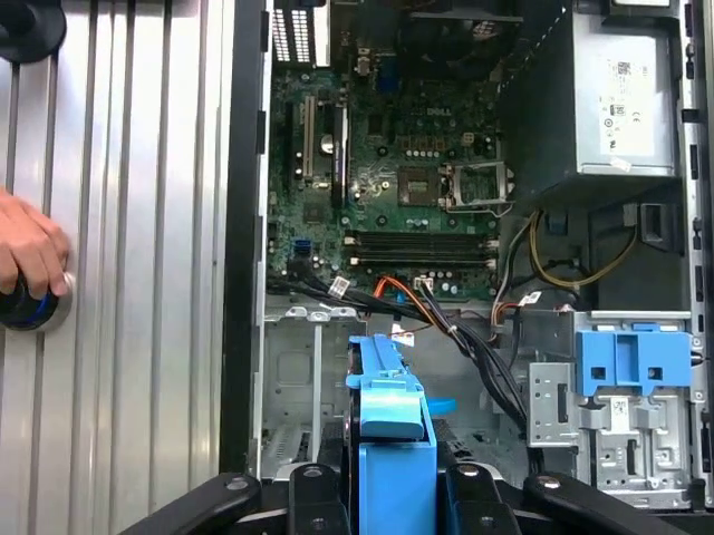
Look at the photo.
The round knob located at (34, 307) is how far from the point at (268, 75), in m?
I'd say 0.321 m.
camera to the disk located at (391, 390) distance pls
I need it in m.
Looks like 0.135 m.
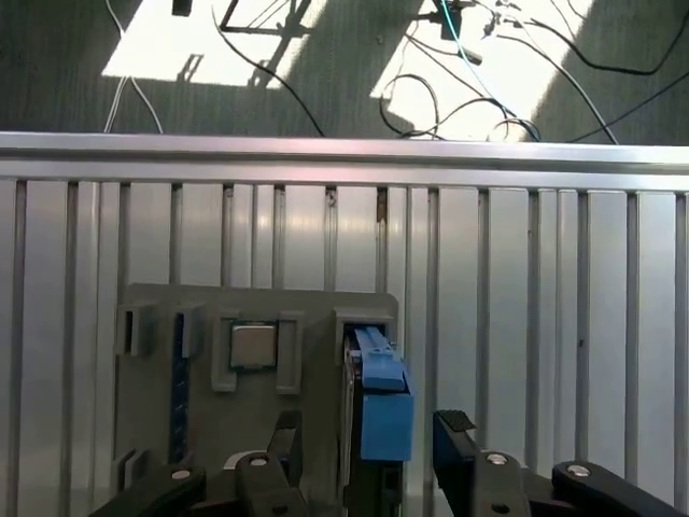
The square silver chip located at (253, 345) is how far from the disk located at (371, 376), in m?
I'd say 0.159 m.
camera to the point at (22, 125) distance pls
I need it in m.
Looks like 1.169 m.
